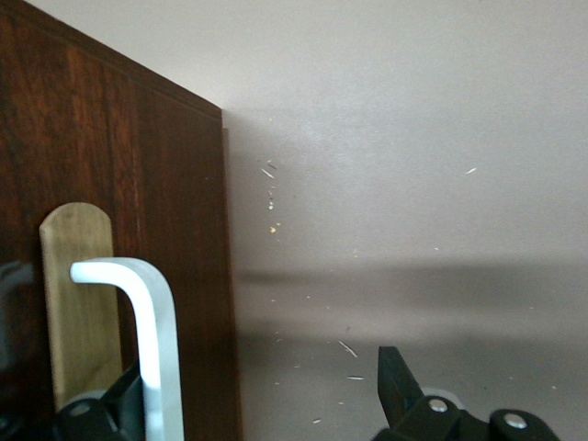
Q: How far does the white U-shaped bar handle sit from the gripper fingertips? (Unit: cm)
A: 7.5
